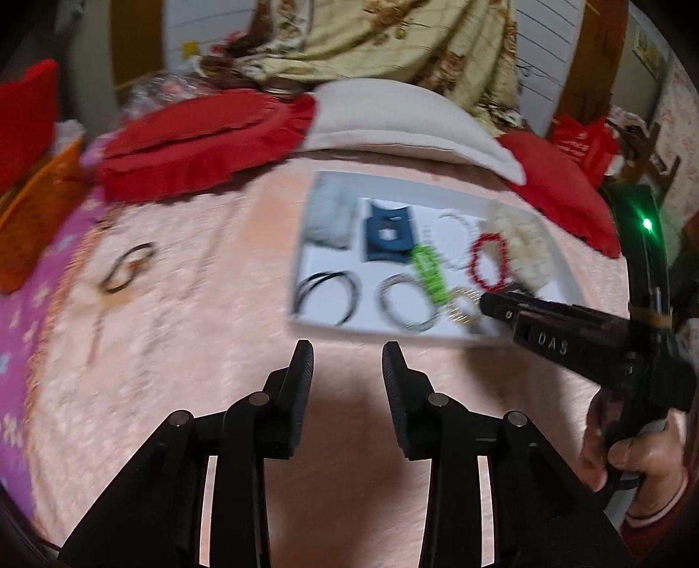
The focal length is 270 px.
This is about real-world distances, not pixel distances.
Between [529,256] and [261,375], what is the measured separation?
308 millimetres

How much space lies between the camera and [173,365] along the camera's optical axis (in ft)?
0.575

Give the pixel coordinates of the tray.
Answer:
(331,323)

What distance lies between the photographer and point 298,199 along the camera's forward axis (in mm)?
311

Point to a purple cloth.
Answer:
[34, 297]

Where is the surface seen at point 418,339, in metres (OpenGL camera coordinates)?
(0.057, -0.042, -0.202)

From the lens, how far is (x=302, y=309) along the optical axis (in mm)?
220

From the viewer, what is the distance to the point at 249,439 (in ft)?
0.196

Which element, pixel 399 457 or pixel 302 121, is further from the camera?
pixel 302 121

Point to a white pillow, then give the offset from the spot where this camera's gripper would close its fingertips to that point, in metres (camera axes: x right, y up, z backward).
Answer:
(393,117), offset (0.072, 0.291, -0.217)

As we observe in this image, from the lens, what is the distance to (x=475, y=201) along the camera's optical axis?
32.6cm

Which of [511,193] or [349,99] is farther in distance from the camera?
[511,193]

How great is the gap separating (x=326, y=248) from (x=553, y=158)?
0.548m

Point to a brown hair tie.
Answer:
[127,269]

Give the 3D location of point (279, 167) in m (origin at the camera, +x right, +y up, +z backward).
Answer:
(-0.089, 0.158, -0.330)

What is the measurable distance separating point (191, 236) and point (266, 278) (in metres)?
0.112

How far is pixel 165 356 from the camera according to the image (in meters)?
0.178

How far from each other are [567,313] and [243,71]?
0.923 m

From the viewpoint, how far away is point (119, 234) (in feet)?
0.823

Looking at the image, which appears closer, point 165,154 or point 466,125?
point 165,154

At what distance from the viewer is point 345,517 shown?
0.420 ft
